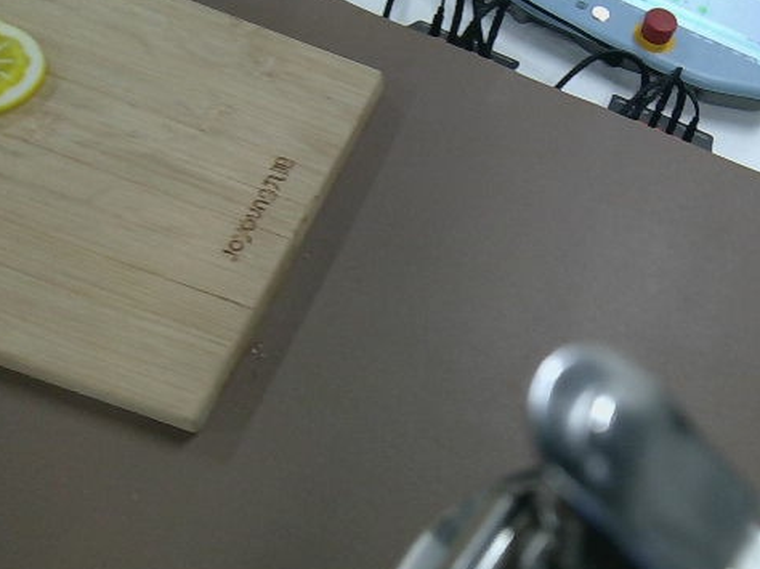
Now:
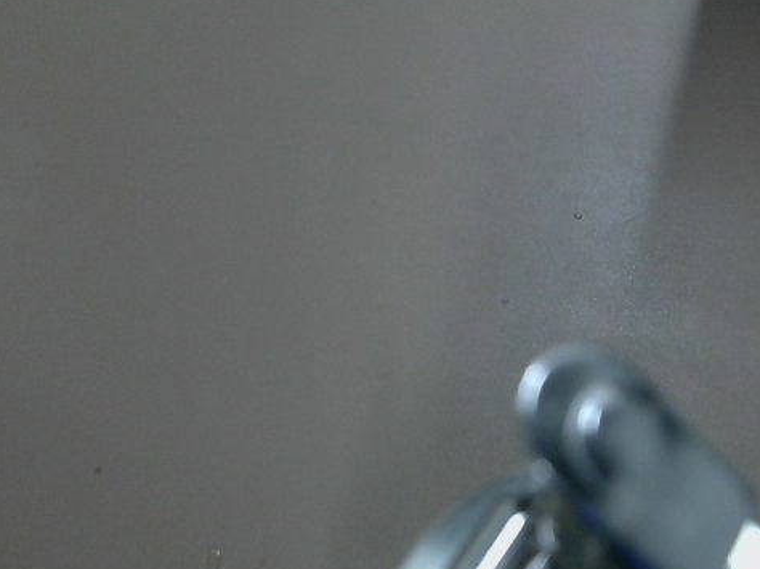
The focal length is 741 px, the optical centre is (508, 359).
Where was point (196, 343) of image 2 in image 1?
out of view
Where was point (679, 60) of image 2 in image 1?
out of view
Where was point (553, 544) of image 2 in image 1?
moved
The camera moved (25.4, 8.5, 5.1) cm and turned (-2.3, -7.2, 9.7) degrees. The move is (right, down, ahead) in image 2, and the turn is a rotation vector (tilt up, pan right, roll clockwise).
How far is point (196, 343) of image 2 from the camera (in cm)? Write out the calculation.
Match in image 1: out of view, so can't triangulate
Depth by eye ≈ 30.7 cm
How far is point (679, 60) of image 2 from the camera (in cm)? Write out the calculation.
Match in image 1: out of view, so can't triangulate
Depth by eye ≈ 36.8 cm
